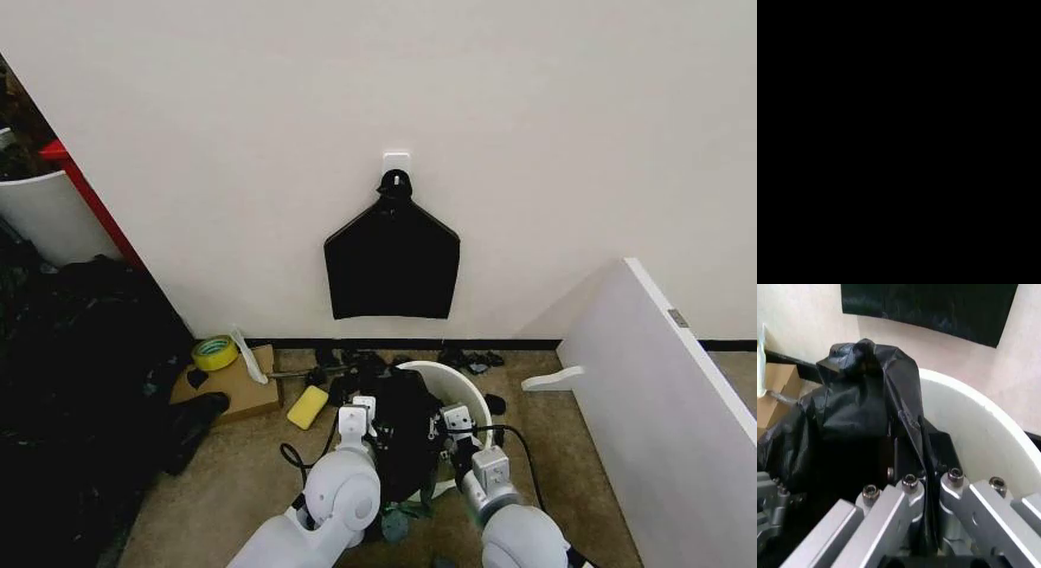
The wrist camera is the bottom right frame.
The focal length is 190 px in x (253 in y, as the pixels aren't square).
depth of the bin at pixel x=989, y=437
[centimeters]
19.6 centimeters

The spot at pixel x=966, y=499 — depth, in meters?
0.083 meters

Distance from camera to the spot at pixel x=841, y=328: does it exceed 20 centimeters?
Yes

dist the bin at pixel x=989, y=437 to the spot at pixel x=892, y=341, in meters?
0.304 meters

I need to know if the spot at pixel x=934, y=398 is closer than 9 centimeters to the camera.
No

